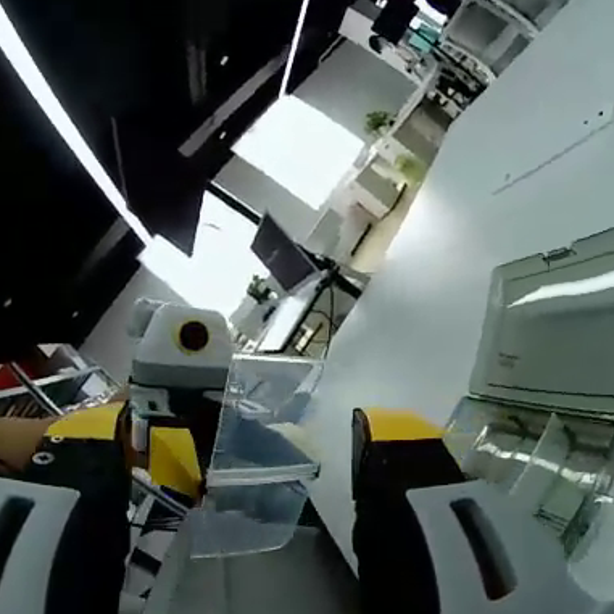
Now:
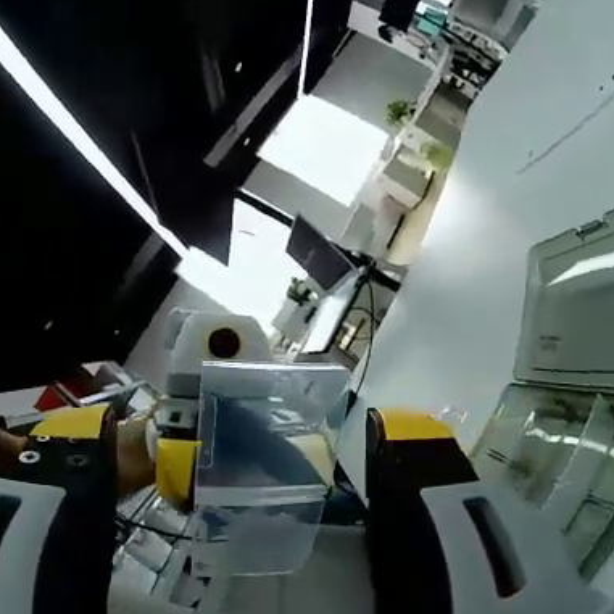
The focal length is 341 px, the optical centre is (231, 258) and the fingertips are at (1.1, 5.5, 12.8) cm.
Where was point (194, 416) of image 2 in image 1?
[168, 405]
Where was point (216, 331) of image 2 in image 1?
[187, 323]
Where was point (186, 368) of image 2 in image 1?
[159, 358]
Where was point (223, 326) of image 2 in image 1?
[193, 319]
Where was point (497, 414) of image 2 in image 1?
[449, 428]
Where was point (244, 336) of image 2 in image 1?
[211, 329]
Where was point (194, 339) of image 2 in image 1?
[164, 330]
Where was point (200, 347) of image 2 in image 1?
[171, 338]
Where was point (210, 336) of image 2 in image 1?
[181, 328]
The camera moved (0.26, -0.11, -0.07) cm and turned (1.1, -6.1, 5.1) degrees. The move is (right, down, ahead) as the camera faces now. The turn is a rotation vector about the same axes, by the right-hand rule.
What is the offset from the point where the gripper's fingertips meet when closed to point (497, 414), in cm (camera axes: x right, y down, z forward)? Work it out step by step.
Match in image 1: (449, 428)
Lens distortion: too large to triangulate
Estimated depth ≈ 19.0 cm
Right of the camera ≈ 21.5 cm
Down from the camera ≈ 12.7 cm
Offset = (right, down, depth) - fingertips = (21.5, 12.7, 19.0) - (1.1, 5.5, 12.8) = (20.4, 7.2, 6.2) cm
Is that point where the fingertips would close? no
